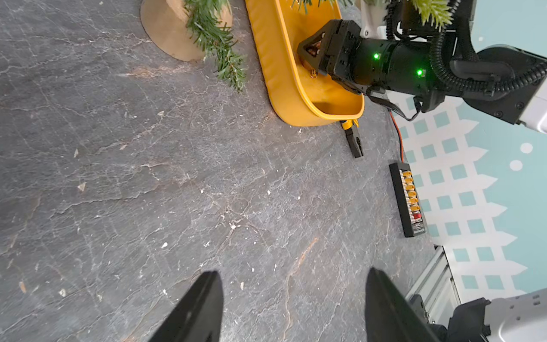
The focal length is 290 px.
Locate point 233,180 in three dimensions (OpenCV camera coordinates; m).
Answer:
(-0.045, 0.009, 0.331)

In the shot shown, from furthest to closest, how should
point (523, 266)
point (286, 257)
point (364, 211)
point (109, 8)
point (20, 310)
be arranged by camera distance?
1. point (523, 266)
2. point (364, 211)
3. point (286, 257)
4. point (109, 8)
5. point (20, 310)

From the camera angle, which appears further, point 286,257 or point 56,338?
point 286,257

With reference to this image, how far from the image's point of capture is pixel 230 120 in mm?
351

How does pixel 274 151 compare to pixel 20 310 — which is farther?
pixel 274 151

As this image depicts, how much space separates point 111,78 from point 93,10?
6.3cm

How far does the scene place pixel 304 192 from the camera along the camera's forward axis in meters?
0.417

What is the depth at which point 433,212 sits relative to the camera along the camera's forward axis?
0.719 metres

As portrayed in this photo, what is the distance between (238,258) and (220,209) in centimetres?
5.2

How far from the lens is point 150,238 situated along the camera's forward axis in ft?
0.834

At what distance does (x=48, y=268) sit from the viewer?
204 mm

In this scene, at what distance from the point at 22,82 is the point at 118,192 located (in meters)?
0.099

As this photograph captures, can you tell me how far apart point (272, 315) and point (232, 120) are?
0.213m

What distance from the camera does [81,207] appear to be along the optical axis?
0.224 m

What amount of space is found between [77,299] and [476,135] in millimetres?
740

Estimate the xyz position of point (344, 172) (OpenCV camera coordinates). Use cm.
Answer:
(12.8, 0.1, 51.2)

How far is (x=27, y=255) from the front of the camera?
198 mm

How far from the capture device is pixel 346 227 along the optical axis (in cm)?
47.0

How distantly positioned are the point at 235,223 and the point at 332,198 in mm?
201

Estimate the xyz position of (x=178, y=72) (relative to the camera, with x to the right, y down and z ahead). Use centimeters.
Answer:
(-10.2, -10.1, 31.5)

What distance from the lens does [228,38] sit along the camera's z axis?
0.908 feet

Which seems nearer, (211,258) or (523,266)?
(211,258)

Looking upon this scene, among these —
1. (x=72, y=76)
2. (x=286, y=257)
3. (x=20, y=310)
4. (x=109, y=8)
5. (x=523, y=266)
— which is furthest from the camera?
(x=523, y=266)
